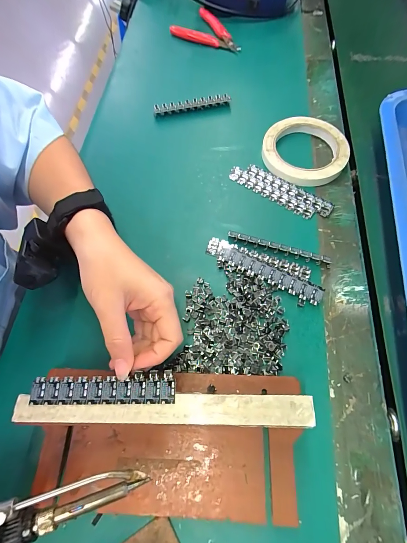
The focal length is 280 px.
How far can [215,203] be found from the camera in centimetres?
32.6

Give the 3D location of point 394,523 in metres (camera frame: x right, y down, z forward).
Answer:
(0.140, 0.184, 0.199)

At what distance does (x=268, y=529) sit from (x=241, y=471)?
0.039m

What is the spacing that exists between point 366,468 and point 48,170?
0.384 meters

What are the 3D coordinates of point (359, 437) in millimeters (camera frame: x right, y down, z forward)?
(128, 136, 223)

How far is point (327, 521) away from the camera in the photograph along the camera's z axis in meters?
0.200

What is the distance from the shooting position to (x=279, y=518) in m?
0.199

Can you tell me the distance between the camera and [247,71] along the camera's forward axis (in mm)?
524

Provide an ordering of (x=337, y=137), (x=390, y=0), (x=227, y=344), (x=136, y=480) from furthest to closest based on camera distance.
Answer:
(x=390, y=0)
(x=337, y=137)
(x=227, y=344)
(x=136, y=480)

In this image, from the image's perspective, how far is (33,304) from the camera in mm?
281

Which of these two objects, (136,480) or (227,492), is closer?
(136,480)

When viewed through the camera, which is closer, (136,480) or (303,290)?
(136,480)

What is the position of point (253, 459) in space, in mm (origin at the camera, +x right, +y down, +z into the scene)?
(39, 145, 212)

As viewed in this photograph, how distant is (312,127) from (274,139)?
0.058m

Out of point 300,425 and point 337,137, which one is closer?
point 300,425

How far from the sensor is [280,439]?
0.218 metres

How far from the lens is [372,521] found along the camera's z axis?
0.659ft

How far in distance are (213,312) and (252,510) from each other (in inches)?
5.98

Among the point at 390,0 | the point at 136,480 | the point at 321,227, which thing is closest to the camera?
the point at 136,480

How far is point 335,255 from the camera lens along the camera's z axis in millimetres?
293

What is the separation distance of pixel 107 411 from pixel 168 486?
0.245 feet

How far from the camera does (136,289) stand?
0.210 metres

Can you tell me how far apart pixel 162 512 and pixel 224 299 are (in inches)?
6.77
